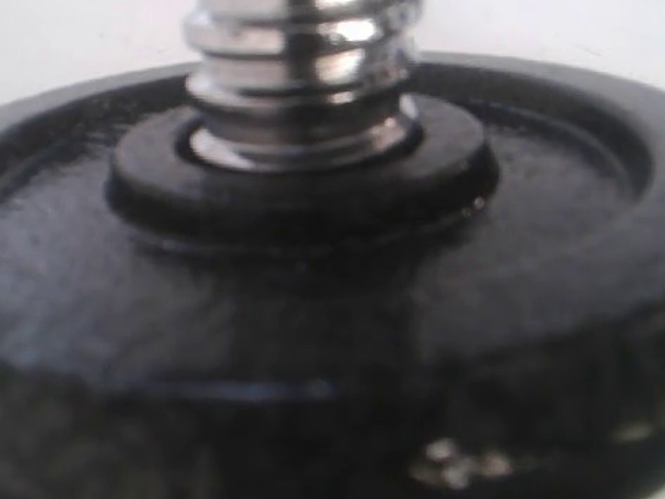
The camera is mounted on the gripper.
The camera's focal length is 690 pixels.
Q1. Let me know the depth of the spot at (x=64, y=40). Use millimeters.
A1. approx. 185 millimeters

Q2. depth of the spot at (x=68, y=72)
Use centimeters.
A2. approx. 18.5 centimeters

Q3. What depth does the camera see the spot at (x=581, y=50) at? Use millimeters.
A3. approx. 237 millimeters

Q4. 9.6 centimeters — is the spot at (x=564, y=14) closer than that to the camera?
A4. no

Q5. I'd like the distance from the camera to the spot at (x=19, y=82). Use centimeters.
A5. approx. 18.3 centimeters

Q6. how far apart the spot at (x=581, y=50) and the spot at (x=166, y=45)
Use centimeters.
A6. approx. 13.9 centimeters

